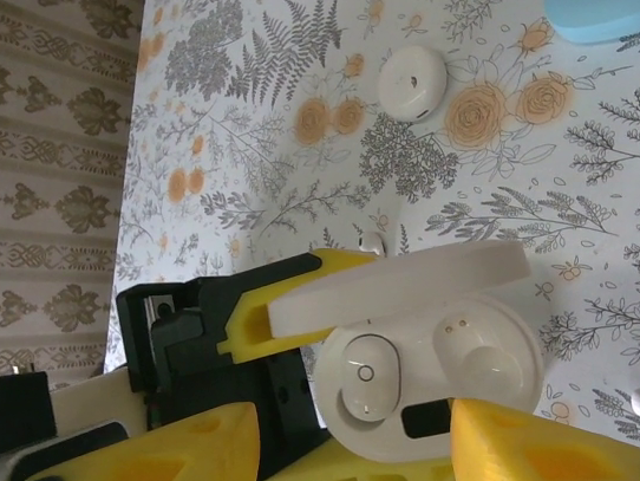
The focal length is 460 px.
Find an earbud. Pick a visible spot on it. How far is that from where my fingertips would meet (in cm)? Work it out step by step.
Where the fingertips would meet: pixel (355, 423), depth ≈ 9.3 cm
Earbud: pixel (371, 372), depth ≈ 11.7 cm
Forward = object depth - fingertip depth = 11.7 - 9.3 = 2.4 cm
Right of the fingertips ≈ 0.4 cm
Down from the fingertips ≈ -0.4 cm
Distance = √(forward² + right² + down²) = √(2.4² + 0.4² + (-0.4)²) = 2.5 cm
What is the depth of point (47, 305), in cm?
63.1
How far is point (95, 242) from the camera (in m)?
0.671
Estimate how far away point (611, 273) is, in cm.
23.0
